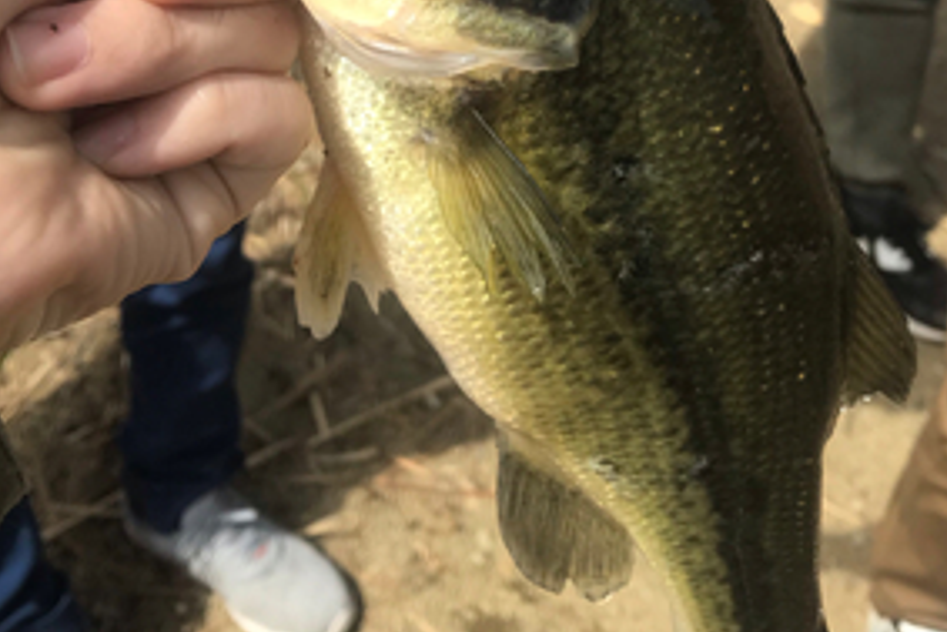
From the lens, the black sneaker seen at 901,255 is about 81.7 inches away.
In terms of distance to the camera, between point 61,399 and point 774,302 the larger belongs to point 61,399.
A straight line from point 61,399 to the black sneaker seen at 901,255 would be 39.6 inches long.
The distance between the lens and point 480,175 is 39.9 inches.
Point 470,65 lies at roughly 39.6 inches from the camera.
